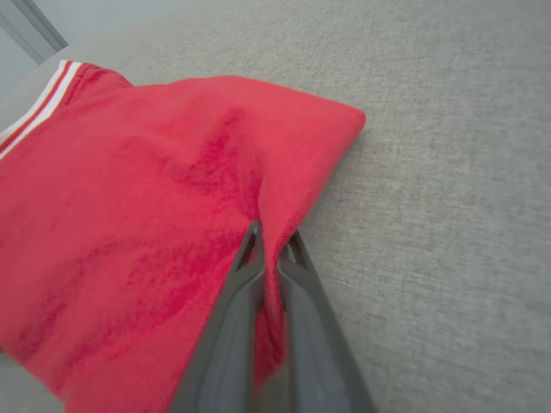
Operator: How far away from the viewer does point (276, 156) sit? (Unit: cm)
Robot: 11.0 centimeters
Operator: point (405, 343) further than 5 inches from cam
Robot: no
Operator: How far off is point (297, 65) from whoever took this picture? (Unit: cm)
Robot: 17.5 centimeters
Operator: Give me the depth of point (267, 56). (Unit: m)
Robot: 0.192 meters
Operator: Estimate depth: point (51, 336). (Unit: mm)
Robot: 112 millimeters
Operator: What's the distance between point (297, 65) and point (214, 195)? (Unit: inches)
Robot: 4.1 inches
